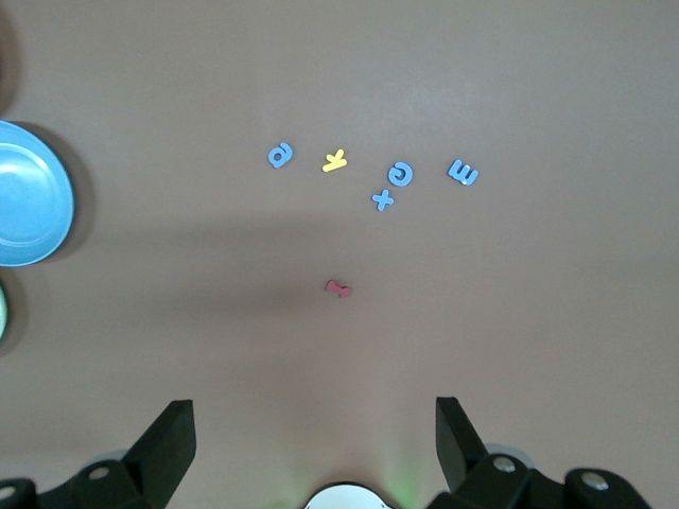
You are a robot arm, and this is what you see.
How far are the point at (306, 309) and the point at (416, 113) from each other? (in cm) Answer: 31.5 centimeters
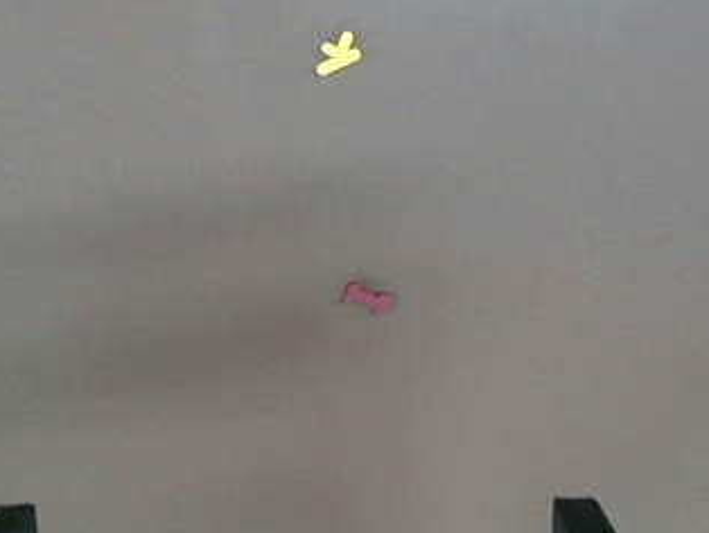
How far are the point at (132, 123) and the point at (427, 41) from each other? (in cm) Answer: 22.4 centimeters
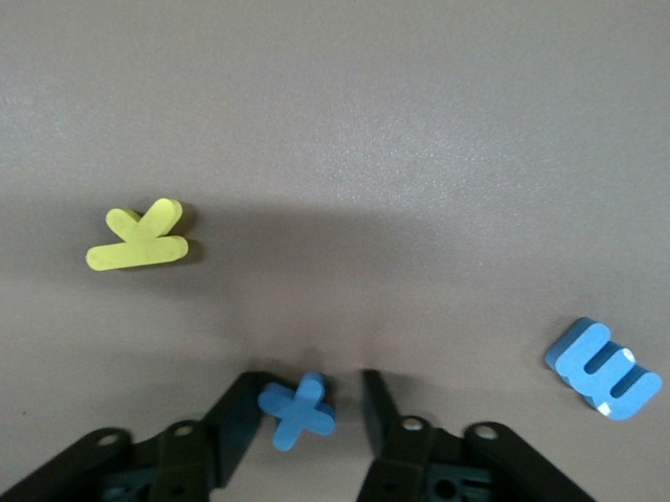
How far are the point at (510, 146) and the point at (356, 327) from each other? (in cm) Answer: 8.5 centimeters
